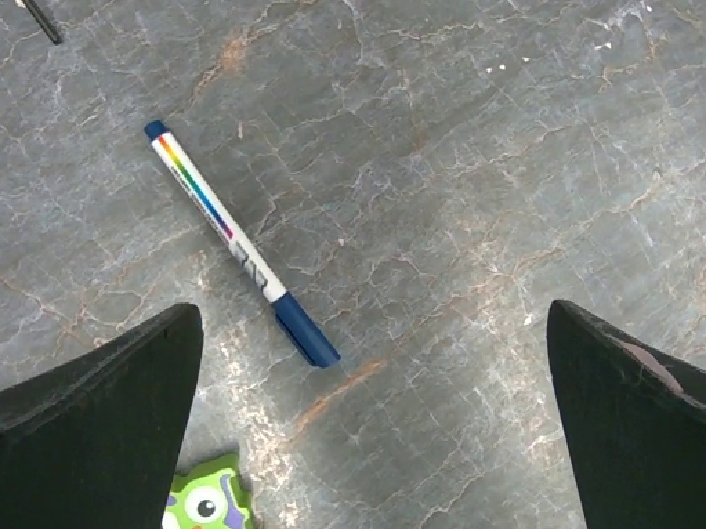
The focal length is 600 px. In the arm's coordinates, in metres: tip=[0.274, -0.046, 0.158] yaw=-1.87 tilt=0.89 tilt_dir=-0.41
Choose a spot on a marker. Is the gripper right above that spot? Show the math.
Marker: pixel (299, 326)
Spot straight below the gripper: (332, 280)
Offset right in the image ≈ -0.016 m
Offset up in the image ≈ -0.022 m
Image right, in the arm's axes = (cos(yaw), sin(yaw)) = (cos(-1.87), sin(-1.87)) = (-0.295, -0.956)
Image up, in the arm's axes = (-sin(yaw), cos(yaw)) = (0.956, -0.295)
Move = offset right · image right + offset up · image up = -0.016 · (-0.295, -0.956) + (-0.022) · (0.956, -0.295) = (-0.016, 0.022) m
Target = tip + move = (0.274, -0.046) + (-0.016, 0.022) = (0.258, -0.024) m
Distance to move = √((-0.016)² + 0.022²) = 0.027 m
Lined up (within 0.02 m)? 0.027 ≥ 0.02, so no
